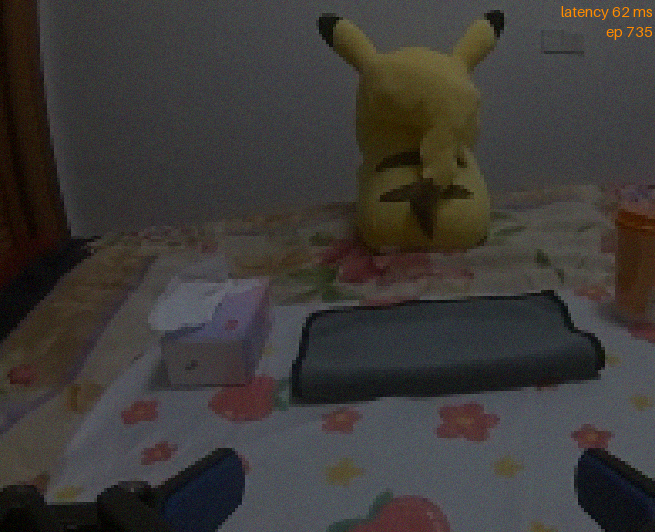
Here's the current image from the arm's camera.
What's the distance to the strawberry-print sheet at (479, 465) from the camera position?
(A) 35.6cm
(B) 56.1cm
A
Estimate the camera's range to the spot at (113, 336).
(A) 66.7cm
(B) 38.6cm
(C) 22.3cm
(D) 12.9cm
A
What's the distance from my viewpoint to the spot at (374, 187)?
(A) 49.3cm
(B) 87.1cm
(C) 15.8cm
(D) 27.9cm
B
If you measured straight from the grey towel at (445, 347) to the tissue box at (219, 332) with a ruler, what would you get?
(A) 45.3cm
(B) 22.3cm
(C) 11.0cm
B
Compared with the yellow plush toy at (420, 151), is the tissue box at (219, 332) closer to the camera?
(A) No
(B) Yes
B
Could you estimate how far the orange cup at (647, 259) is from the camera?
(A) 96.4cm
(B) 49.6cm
B
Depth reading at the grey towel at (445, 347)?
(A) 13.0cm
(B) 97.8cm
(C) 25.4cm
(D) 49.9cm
D
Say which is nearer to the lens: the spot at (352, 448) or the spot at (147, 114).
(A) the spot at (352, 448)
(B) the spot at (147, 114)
A
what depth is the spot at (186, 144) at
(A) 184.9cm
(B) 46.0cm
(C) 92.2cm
A
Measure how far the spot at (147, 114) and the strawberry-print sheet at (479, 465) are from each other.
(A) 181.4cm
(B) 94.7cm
A
